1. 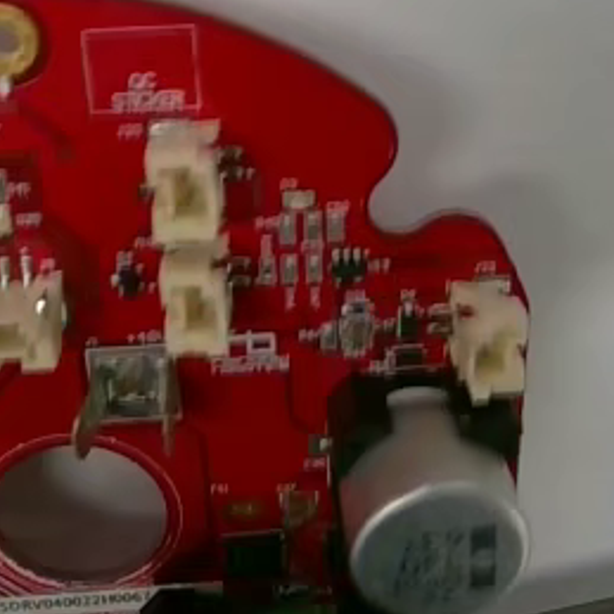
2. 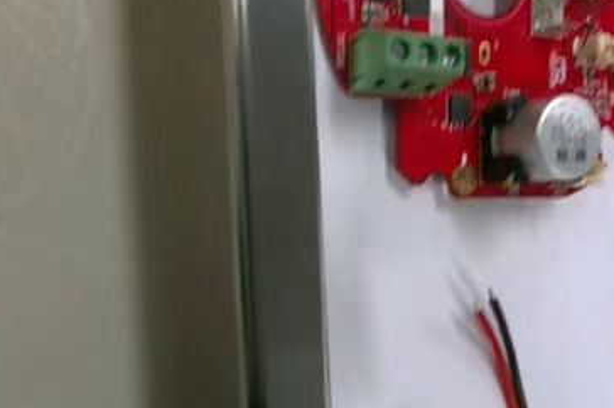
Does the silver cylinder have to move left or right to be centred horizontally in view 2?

Left

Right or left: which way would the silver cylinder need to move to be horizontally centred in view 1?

Left

